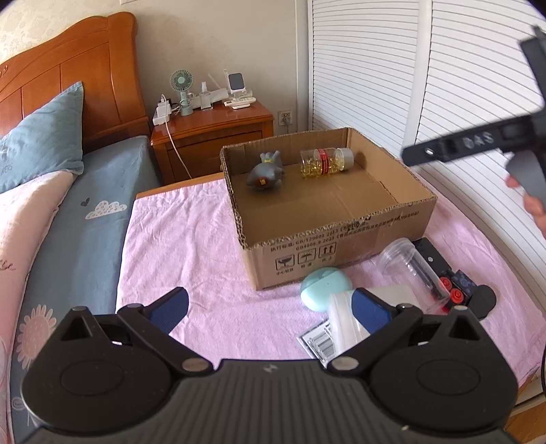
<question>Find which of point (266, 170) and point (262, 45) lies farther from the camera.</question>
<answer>Checking point (266, 170) against point (262, 45), the farther from the camera turns out to be point (262, 45).</answer>
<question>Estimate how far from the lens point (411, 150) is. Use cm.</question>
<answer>From the viewpoint of this photo, point (411, 150) is 18.4cm away.</answer>
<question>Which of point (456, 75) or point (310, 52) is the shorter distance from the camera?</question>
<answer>The nearer to the camera, of point (456, 75) and point (310, 52), is point (456, 75).</answer>
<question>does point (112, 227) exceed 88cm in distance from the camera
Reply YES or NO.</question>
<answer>NO</answer>
